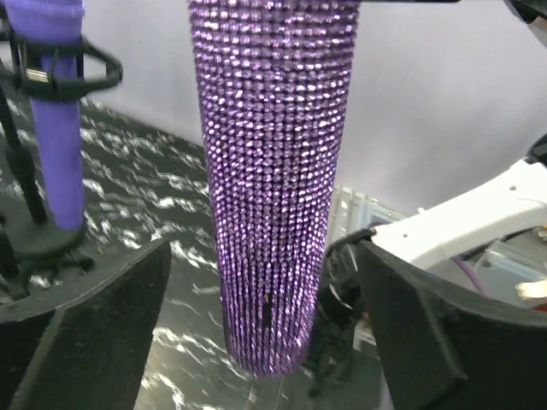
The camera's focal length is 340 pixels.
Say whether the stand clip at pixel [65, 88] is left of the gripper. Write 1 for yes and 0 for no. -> 1
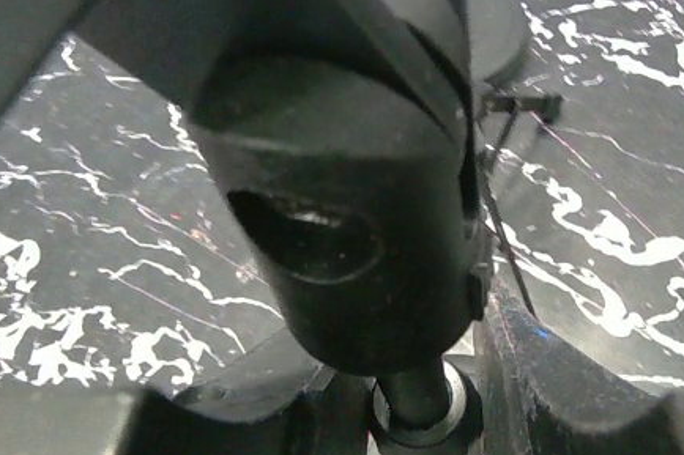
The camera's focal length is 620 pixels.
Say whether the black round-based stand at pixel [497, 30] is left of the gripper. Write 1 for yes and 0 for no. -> 0
